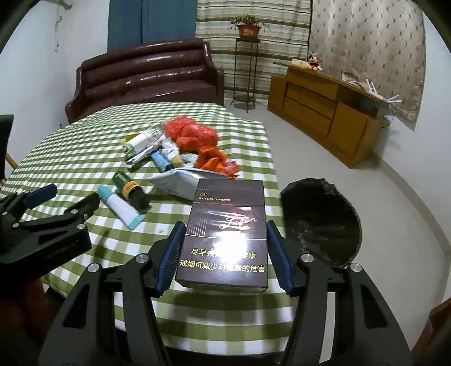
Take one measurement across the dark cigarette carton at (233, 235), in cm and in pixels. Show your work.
Real size ≈ 5.1 cm
Edge pixels: (186, 234), (267, 237)
Size in the image = √((267 - 186)² + (237 - 234)²) = 81 px
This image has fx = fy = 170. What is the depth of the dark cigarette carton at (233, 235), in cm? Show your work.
Distance = focal length · real size / size in the image = 170 · 5.1 / 81 = 10.7 cm
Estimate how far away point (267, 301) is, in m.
0.120
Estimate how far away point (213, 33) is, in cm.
178.1
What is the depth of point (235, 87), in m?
2.118
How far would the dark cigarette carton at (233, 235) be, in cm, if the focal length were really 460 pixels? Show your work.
Distance = focal length · real size / size in the image = 460 · 5.1 / 81 = 29.0 cm
